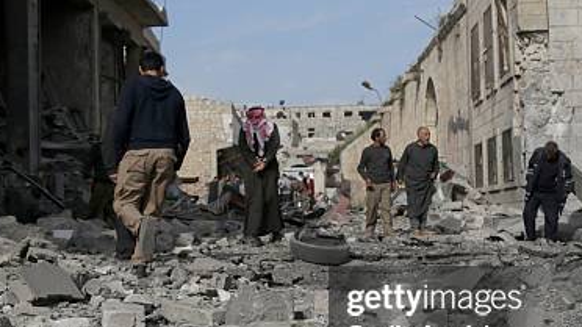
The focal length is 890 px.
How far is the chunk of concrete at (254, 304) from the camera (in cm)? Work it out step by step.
Opposite edges: (225, 307), (293, 307)
Physical size: about 39.2 cm
Size in the image = 293 - 225 = 68 px
Distance from the camera = focal length * physical size / size in the image = 890 * 39.2 / 68 = 513.1 cm
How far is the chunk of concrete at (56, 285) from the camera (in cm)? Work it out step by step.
Opposite edges: (22, 282), (77, 282)
Physical size: about 34.4 cm
Size in the image = 77 - 22 = 55 px
Distance from the camera = focal length * physical size / size in the image = 890 * 34.4 / 55 = 556.7 cm
